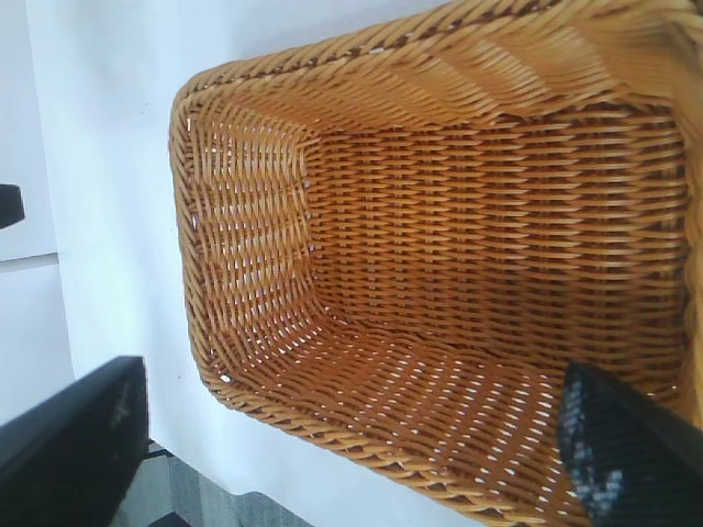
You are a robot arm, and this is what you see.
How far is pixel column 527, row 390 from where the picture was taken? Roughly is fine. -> Close to 27 centimeters.
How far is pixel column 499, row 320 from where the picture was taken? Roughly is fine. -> Close to 29 centimeters.
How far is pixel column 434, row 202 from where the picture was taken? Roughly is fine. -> Close to 30 centimeters.
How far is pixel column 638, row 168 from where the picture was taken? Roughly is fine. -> Close to 24 centimeters.
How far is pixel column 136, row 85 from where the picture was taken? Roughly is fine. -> Close to 51 centimeters.
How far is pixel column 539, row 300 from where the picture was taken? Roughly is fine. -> Close to 27 centimeters.
